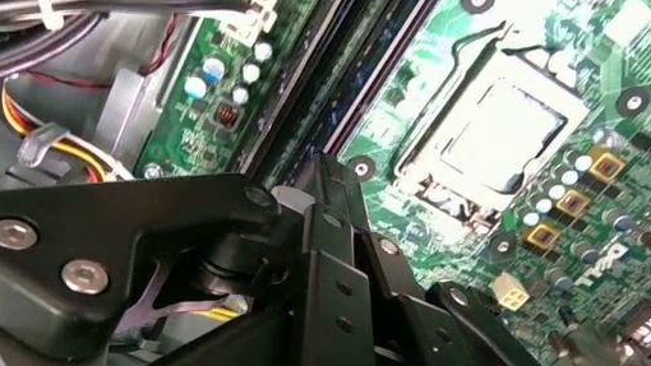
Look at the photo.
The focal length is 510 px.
From the image, the width of the square processor socket at (511,115) is estimated at 5.4 centimeters.
Measured from the camera, the square processor socket at (511,115) is 18.9 centimeters away.
The distance separating the green motherboard at (525,149) and the square processor socket at (511,115) is roughly 1.6 centimeters.
